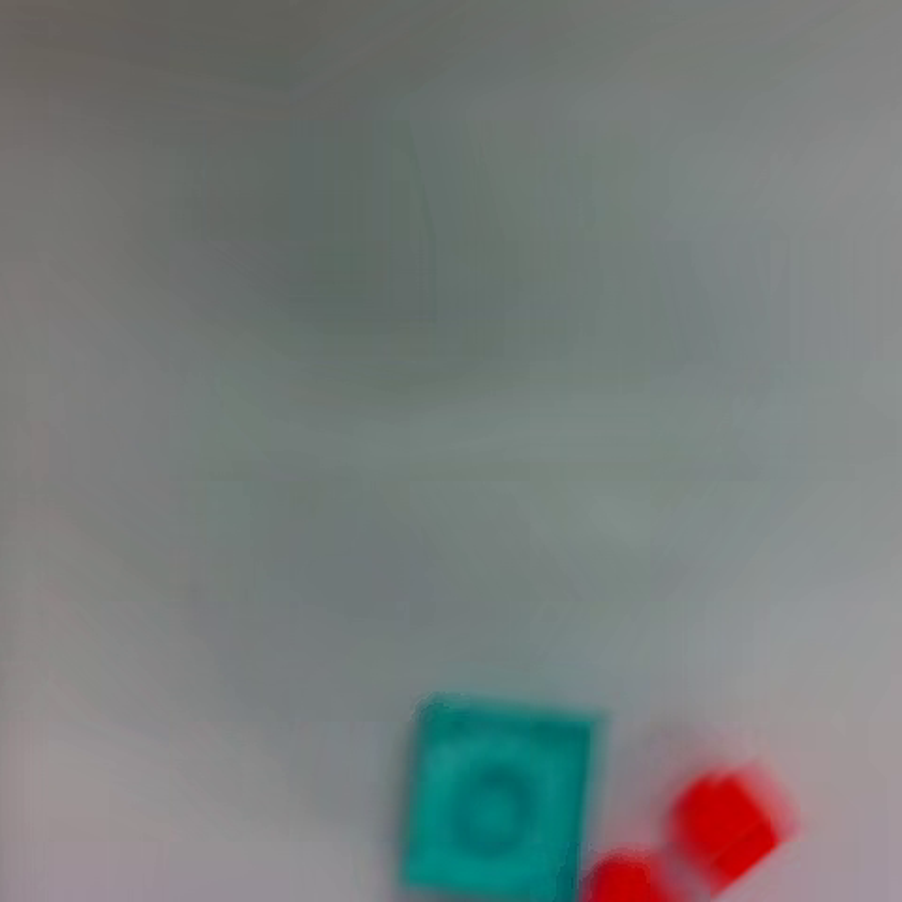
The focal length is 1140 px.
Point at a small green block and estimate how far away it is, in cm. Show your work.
Position in the image: (504, 771)
Edge pixels: (412, 788), (585, 813)
Span in pixels = sqrt((585 - 412)^2 + (813 - 788)^2) = 175 px
Real span ≈ 3.2 cm
Depth = focal length * real span / span in pixels = 1140 * 3.2 / 175 = 20.8 cm
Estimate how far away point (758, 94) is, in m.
0.232
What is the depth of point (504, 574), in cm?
22.5
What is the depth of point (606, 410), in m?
0.227
